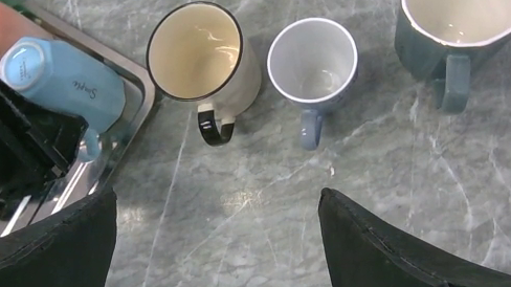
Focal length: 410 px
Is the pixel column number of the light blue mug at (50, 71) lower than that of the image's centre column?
yes

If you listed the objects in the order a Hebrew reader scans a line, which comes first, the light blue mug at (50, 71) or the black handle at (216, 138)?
the black handle

